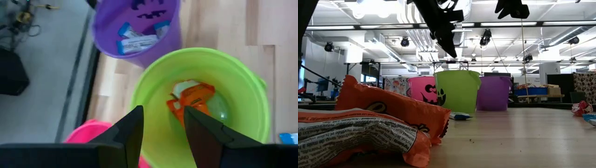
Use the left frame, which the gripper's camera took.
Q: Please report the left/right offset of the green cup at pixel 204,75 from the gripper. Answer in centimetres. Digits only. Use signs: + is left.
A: -7.3
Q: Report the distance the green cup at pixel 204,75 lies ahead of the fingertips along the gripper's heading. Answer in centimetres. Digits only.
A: 12.4
